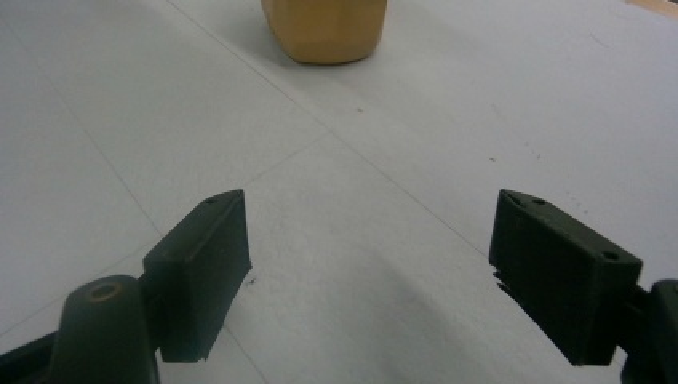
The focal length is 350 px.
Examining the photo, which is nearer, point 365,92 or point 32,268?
point 32,268

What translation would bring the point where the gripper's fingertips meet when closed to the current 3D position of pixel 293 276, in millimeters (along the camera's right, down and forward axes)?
(-26, 26, 23)

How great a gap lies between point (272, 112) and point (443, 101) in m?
0.098

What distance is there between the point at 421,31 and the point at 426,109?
83 millimetres

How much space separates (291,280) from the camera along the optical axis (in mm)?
134

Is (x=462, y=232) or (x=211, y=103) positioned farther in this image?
(x=211, y=103)

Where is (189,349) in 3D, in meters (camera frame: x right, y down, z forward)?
(-0.028, 0.029, 0.064)

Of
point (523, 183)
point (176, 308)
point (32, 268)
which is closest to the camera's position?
point (176, 308)

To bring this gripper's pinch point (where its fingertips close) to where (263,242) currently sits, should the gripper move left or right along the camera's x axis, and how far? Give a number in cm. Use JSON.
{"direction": "left", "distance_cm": 4.0}

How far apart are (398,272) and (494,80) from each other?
14.8 cm

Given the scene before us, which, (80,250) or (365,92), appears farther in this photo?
(365,92)

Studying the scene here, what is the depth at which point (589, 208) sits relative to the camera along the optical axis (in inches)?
6.49

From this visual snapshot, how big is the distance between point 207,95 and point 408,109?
11.2 cm

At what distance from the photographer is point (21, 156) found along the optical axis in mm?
158

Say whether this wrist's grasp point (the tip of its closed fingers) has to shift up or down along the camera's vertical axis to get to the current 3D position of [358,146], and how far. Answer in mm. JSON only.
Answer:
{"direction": "up", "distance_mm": 29}

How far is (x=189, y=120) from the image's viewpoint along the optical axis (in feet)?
0.586

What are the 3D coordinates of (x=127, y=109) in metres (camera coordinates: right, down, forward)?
(-0.110, -0.043, 0.180)

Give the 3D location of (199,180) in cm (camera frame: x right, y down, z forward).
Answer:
(-6.3, -0.5, 15.8)

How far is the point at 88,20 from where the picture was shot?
0.224 metres

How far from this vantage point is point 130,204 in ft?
0.486

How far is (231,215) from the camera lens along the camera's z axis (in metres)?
0.076

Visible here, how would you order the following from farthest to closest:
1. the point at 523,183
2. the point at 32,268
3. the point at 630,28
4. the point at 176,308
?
the point at 630,28
the point at 523,183
the point at 32,268
the point at 176,308

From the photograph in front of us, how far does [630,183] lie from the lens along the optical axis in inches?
6.93

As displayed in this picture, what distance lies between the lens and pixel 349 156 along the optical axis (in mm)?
173

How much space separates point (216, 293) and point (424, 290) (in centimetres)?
8.8

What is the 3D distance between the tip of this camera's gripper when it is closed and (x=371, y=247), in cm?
3.7

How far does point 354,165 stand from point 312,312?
0.073 metres
